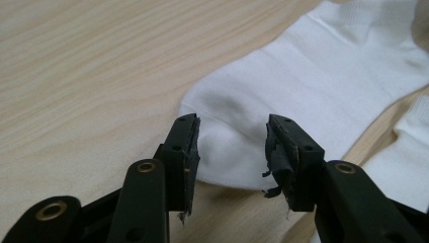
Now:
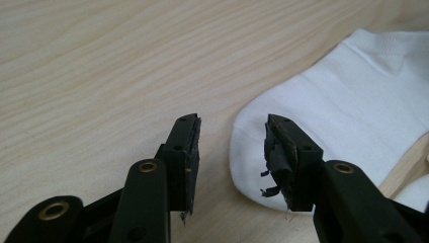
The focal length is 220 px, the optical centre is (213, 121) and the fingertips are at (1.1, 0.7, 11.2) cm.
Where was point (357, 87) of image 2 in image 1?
[320, 59]
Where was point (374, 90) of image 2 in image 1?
[338, 61]
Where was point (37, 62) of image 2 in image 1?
out of view
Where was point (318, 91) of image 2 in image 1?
[278, 65]
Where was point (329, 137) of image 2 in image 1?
[288, 111]
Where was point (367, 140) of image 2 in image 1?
[330, 112]
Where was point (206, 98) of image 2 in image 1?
[168, 74]
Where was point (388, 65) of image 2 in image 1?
[352, 35]
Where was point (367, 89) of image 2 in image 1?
[331, 61]
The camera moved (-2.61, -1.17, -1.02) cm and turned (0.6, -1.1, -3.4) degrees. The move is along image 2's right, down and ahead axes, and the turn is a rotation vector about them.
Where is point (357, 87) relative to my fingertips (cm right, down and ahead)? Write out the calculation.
In image 1: (320, 59)
Lens distortion: small
With the camera's turn undone = (320, 59) rotated by (-0.6, 1.1, 3.4) degrees = (328, 68)
Disparity in x = 328 − 357 = -29 px
Pixels from centre = 328 − 213 = 115 px
Depth = (focal length × move right − pixels from centre × move ahead) ÷ disparity = (220 × (-2.61) − 115 × (-1.02)) ÷ (-29) = (-574.2 − (-117.3)) ÷ (-29) = -456.9 ÷ (-29) = 15.8 cm
Right of the camera ≈ 10.5 cm
Down from the camera ≈ -2.4 cm
Offset = (right, down, depth) − fingertips = (10.5, -2.4, 15.8) − (1.1, 0.7, 11.2) = (9.4, -3.1, 4.6) cm
Between the fingers? no
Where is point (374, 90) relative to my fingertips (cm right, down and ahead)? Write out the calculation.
In image 1: (338, 61)
Lens distortion: small
With the camera's turn undone = (338, 61) rotated by (-0.6, 1.1, 3.4) degrees = (347, 71)
Disparity in x = 347 − 374 = -27 px
Pixels from centre = 347 − 213 = 134 px
Depth = (focal length × move right − pixels from centre × move ahead) ÷ disparity = (220 × (-2.61) − 134 × (-1.02)) ÷ (-27) = (-574.2 − (-136.68)) ÷ (-27) = -437.52 ÷ (-27) = 16.2 cm
Right of the camera = (x − centre x) × depth ÷ focal length = (374 − 213) × 16.2 ÷ 220 = 11.9 cm
Down from the camera = (y − centre y) × depth ÷ focal length = (90 − 121) × 16.2 ÷ 220 = -2.3 cm
Offset = (right, down, depth) − fingertips = (11.9, -2.3, 16.2) − (1.1, 0.7, 11.2) = (10.8, -3.0, 5.0) cm
Between the fingers? no
